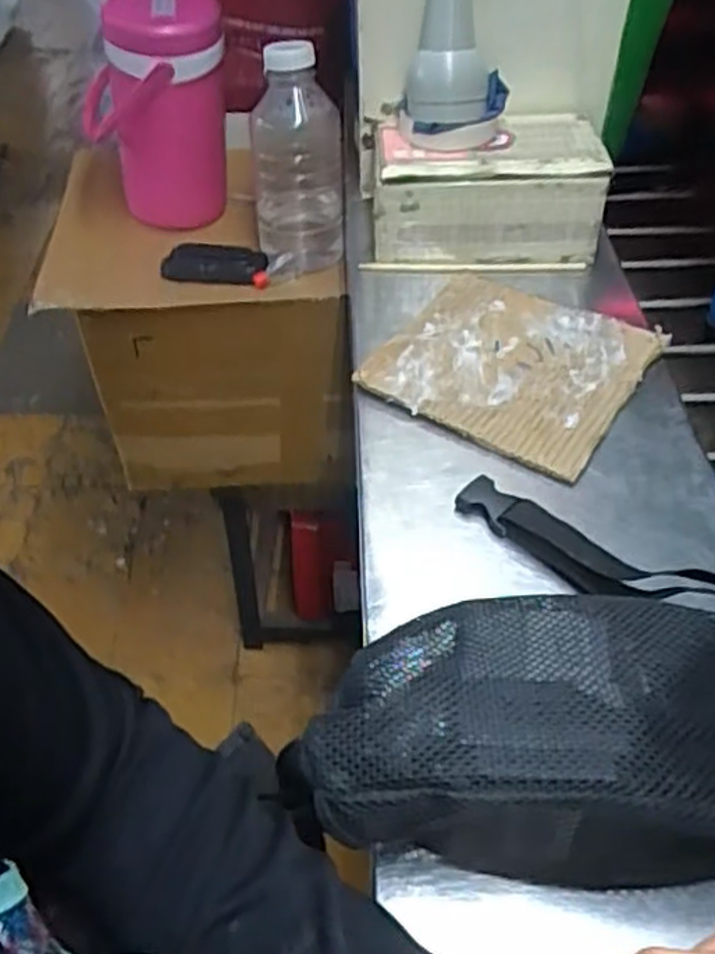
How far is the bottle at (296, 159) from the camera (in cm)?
84.4
